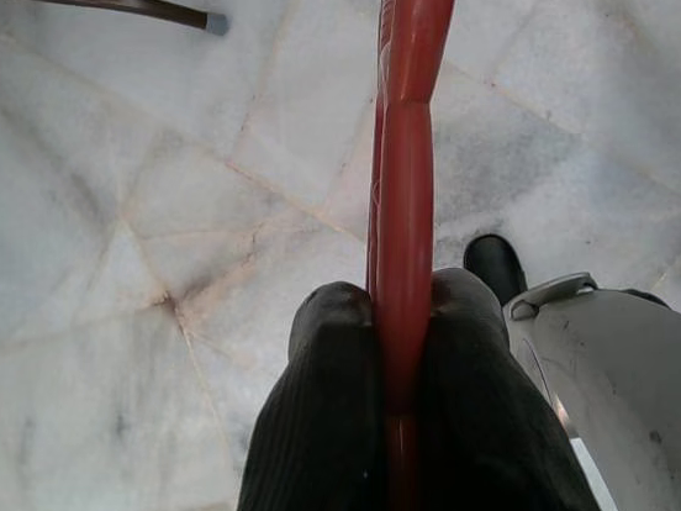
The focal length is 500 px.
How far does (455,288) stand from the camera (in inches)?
3.06

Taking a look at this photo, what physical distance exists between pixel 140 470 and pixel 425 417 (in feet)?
2.726

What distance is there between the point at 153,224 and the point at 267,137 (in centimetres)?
20.5

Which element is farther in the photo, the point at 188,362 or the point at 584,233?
the point at 188,362

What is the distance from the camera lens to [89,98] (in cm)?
71.8

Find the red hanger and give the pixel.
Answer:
[404, 159]

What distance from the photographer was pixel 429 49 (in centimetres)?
7.3

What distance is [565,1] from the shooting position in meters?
0.593

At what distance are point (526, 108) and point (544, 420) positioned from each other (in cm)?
62.2

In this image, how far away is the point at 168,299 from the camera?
0.722m

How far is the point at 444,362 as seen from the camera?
6.4cm

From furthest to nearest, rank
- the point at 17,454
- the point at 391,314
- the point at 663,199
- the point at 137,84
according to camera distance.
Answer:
1. the point at 17,454
2. the point at 137,84
3. the point at 663,199
4. the point at 391,314

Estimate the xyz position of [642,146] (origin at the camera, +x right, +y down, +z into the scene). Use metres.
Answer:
(0.366, -0.132, 0.592)

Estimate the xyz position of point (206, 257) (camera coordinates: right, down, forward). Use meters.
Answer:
(-0.186, 0.003, 0.704)

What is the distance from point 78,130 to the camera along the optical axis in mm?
726

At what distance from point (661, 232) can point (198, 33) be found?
647 millimetres

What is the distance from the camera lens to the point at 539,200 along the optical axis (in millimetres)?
615

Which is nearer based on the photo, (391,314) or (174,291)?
(391,314)
